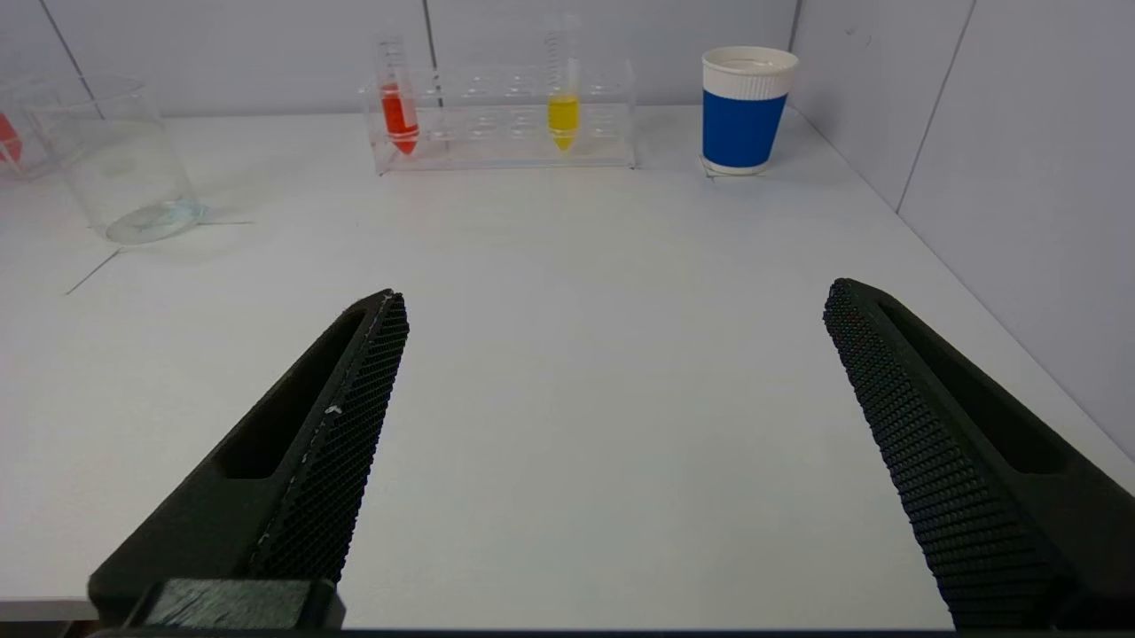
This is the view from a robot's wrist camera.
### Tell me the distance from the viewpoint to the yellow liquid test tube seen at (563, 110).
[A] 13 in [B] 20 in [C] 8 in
[B]

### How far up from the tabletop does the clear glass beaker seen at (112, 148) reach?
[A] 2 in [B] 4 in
[B]

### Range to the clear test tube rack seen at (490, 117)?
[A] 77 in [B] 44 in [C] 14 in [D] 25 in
[D]

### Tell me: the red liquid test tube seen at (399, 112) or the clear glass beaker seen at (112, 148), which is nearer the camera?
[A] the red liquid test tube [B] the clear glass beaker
[B]

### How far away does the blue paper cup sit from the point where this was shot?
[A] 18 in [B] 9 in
[A]

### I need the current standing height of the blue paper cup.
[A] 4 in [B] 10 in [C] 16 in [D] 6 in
[A]

